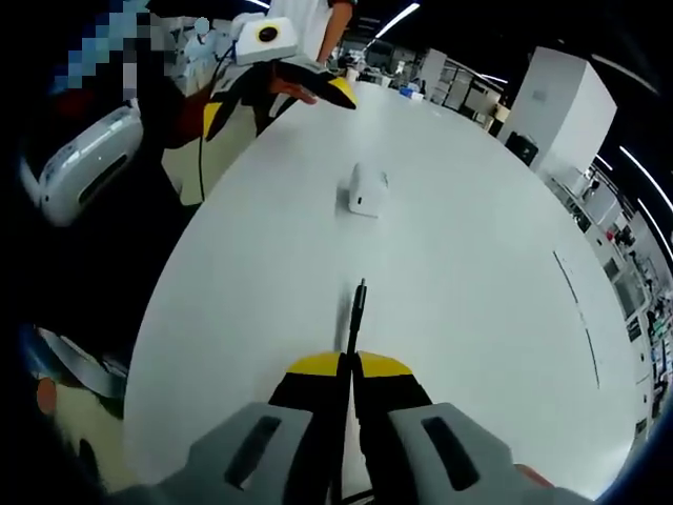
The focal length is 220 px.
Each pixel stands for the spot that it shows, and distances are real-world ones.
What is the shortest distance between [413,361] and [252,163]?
28.0cm

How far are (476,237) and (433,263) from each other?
103 millimetres

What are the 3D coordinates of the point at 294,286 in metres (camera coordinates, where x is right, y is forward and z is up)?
(-0.039, 0.158, -0.022)

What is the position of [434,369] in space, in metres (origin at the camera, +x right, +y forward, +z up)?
(0.062, 0.136, -0.081)

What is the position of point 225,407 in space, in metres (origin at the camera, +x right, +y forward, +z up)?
(-0.072, 0.093, -0.088)

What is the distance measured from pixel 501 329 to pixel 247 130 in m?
2.610

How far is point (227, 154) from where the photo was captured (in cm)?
158.7

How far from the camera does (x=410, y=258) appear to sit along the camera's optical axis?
7.95 inches

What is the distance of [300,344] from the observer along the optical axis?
13.1 centimetres

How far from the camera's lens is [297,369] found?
85 millimetres

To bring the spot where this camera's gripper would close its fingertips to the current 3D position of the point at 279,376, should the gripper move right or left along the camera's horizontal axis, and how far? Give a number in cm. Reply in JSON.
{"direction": "left", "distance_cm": 5.3}

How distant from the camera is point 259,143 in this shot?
11.48 inches

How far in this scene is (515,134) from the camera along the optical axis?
191.7 centimetres

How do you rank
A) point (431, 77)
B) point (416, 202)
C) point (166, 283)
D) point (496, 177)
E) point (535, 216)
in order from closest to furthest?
point (166, 283) < point (416, 202) < point (535, 216) < point (496, 177) < point (431, 77)

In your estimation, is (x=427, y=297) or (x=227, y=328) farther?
(x=427, y=297)

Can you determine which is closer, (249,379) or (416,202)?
(249,379)

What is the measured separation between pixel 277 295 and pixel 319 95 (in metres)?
0.231

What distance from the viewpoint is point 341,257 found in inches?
7.27

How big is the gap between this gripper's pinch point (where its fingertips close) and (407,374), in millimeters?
46

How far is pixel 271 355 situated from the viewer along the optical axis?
122mm

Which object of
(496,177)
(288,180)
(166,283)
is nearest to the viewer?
(166,283)

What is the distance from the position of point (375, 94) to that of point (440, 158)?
79.1 cm

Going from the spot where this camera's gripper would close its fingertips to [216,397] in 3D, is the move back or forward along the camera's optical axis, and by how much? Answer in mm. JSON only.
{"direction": "back", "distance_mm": 33}

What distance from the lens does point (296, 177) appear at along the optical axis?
0.246m

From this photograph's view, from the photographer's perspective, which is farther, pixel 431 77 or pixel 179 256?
pixel 431 77

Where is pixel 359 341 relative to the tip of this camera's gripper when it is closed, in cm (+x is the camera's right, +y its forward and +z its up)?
(-0.4, 1.4, -0.2)

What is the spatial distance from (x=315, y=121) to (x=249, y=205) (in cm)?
30.6
